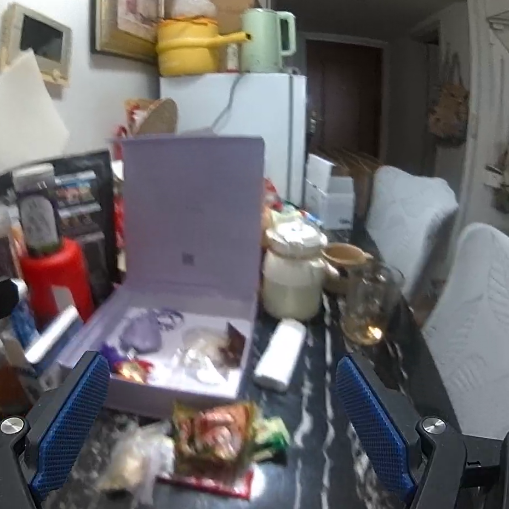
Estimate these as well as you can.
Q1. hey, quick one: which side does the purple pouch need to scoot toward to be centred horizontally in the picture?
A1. Right

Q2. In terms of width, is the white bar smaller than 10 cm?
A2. Yes

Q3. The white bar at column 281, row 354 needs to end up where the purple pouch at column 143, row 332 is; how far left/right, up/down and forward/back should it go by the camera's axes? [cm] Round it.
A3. 20 cm left / 2 cm up / 3 cm forward

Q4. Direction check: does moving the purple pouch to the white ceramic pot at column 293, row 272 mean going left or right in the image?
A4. Right

